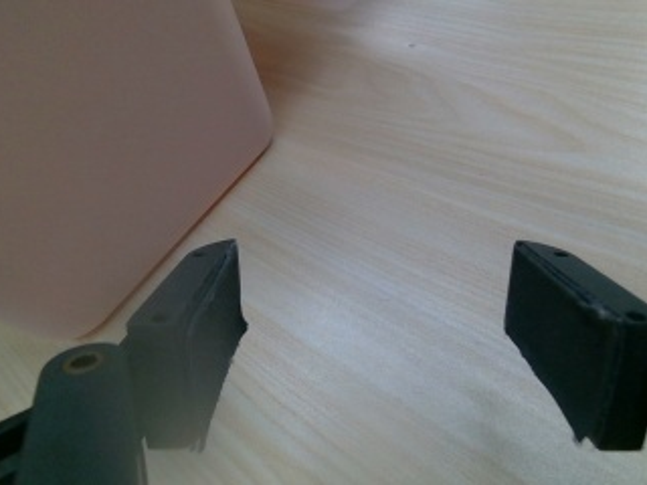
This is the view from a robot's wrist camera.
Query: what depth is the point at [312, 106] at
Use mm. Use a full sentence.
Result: The range from the camera to the point at [312, 106] is 232 mm.
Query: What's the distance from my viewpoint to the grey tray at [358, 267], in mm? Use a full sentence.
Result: The camera can't see the grey tray from here.
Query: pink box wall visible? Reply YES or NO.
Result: YES
